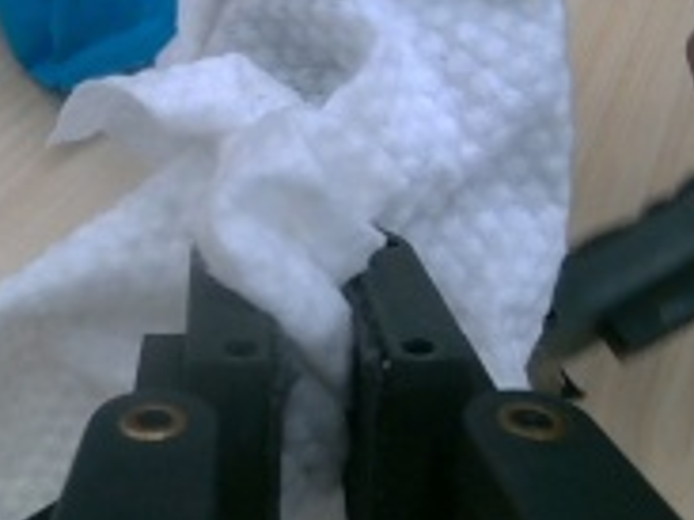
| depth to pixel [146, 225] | 9.6 cm |
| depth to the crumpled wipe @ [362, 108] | 9.0 cm |
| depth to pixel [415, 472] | 7.8 cm |
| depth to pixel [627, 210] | 34.0 cm |
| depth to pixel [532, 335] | 10.1 cm |
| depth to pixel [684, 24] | 42.9 cm |
